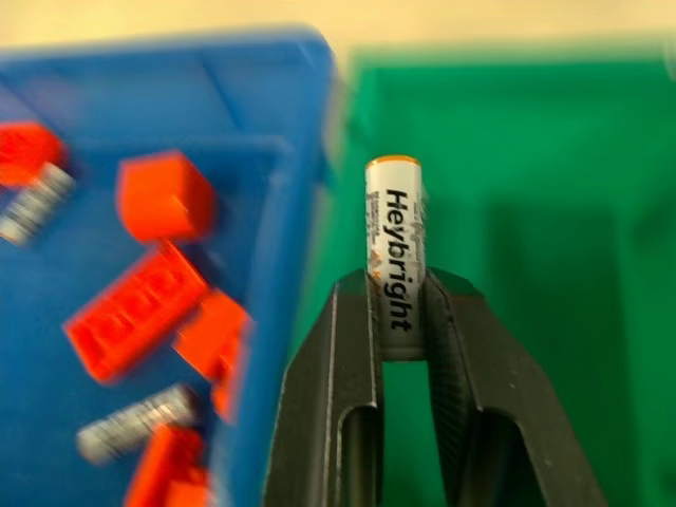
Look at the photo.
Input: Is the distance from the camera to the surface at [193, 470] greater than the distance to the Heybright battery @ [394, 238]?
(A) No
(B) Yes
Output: B
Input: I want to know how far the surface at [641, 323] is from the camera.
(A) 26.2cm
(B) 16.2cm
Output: B
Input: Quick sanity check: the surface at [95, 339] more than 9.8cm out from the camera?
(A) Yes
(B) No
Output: A
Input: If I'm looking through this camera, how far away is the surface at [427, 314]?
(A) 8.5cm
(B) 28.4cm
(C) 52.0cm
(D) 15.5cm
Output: A
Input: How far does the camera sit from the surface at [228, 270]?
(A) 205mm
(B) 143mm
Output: A
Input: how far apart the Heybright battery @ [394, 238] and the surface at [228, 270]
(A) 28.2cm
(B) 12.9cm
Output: B
